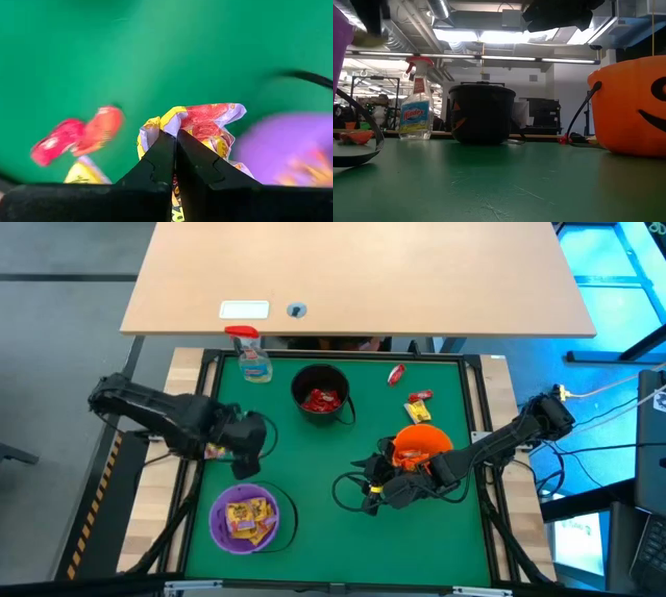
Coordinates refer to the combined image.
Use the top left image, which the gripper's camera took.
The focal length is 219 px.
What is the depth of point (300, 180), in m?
0.27
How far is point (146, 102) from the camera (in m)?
0.30
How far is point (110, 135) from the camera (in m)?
0.29
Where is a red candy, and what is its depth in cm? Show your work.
Pixel: (79, 134)
Endpoints: (35, 162), (82, 121)
Size in the image = √((82 − 35)² + (162 − 121)²) = 62 px
Actual size ≈ 8.6 cm
Distance from the camera = focal length × actual size / size in the image = 219 × 8.6 / 62 = 30.4 cm
